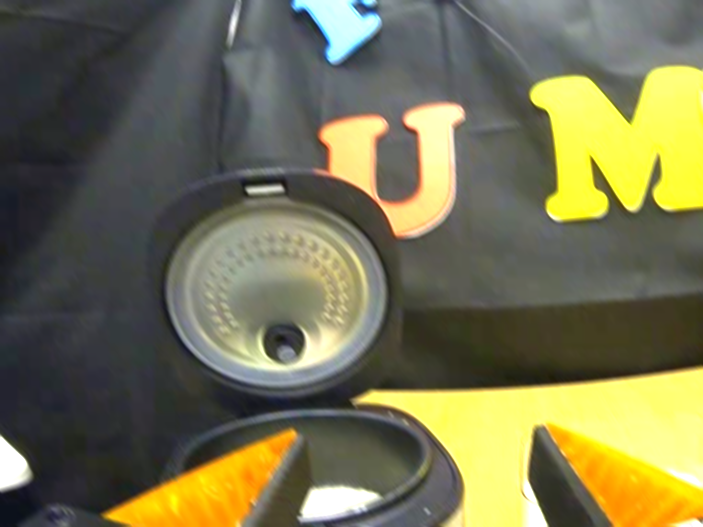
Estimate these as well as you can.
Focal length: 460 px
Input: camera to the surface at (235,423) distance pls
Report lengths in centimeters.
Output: About 36.7 centimeters.
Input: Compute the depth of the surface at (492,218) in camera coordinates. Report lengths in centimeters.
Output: About 77.1 centimeters.
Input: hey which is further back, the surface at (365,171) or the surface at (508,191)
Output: The surface at (365,171).
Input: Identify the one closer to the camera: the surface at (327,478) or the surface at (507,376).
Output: The surface at (327,478).
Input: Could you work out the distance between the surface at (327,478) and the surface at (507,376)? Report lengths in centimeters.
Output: About 50.9 centimeters.
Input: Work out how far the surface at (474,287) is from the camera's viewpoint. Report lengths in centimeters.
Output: About 79.2 centimeters.
